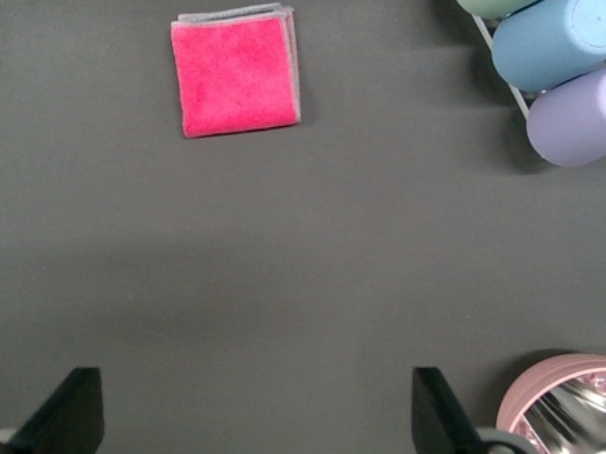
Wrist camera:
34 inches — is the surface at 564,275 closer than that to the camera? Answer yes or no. Yes.
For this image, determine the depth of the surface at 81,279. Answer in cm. 59.7 centimetres.
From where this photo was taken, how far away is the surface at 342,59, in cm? 54.3 centimetres.
